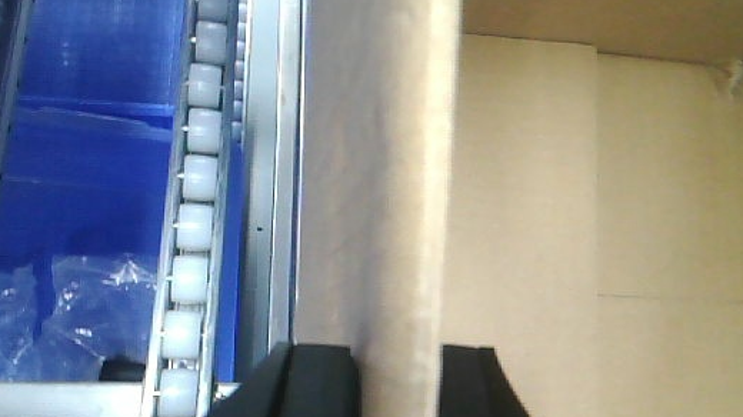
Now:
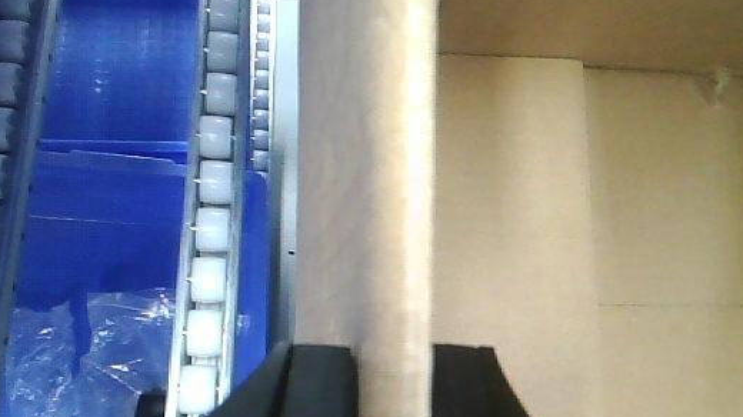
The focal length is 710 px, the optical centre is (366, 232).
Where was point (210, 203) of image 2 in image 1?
[192, 155]
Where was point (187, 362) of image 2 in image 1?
[166, 309]
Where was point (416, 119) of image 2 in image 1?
moved
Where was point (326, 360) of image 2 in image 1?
on the gripper
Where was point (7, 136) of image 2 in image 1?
out of view
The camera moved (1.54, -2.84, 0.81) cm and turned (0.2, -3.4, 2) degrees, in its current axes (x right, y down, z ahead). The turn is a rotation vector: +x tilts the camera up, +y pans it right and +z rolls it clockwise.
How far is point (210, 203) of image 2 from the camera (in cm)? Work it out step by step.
In image 1: (192, 155)
Lens distortion: small
With the camera's turn undone = (192, 155) rotated by (-0.2, 3.4, -2) degrees = (234, 164)
Parallax in y = 164 - 203 = -39 px
Pixels from centre = 164 - 232 = -68 px
Depth = (focal length · move down - pixels from centre · move ahead) / parallax = (710 · (-2.84) - (-68) · 0.81) / (-39) = (-2016.4 - (-55.08)) / (-39) = -1961.32 / (-39) = 50.3 cm
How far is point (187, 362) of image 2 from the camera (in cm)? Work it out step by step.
In image 1: (166, 309)
Lens distortion: small
With the camera's turn undone = (166, 309) rotated by (-0.2, 3.4, -2) degrees = (213, 316)
Parallax in y = 316 - 362 = -46 px
Pixels from centre = 316 - 232 = 84 px
Depth = (focal length · move down - pixels from centre · move ahead) / parallax = (710 · (-2.84) - 84 · 0.81) / (-46) = (-2016.4 - 68.04) / (-46) = -2084.44 / (-46) = 45.3 cm
